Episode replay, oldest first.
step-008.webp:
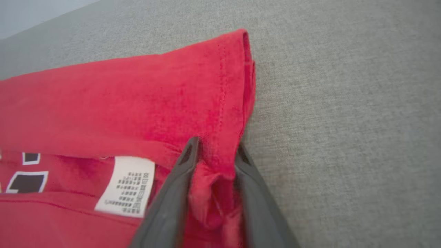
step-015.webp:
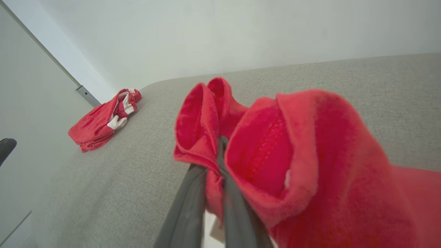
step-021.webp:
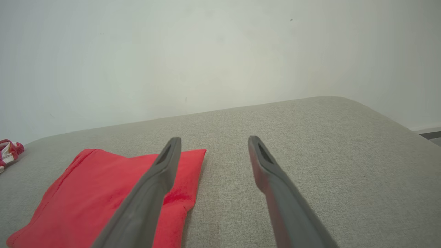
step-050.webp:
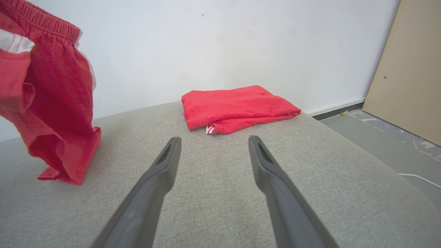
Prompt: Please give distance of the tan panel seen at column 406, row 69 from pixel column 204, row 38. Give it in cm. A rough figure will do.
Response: 97

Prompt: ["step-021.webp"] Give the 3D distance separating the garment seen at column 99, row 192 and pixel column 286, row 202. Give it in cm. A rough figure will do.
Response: 24

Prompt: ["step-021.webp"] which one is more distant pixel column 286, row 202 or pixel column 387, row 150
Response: pixel column 387, row 150

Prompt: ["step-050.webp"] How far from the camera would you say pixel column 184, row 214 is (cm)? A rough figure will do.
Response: 18

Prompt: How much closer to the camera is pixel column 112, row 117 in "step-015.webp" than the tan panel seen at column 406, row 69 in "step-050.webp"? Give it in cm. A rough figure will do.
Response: 38

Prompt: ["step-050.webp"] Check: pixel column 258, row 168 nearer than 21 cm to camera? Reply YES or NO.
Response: YES

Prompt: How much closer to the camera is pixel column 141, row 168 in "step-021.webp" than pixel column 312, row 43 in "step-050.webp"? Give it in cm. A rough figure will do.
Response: 42

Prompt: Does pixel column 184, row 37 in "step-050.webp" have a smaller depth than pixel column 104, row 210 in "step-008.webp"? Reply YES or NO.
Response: NO

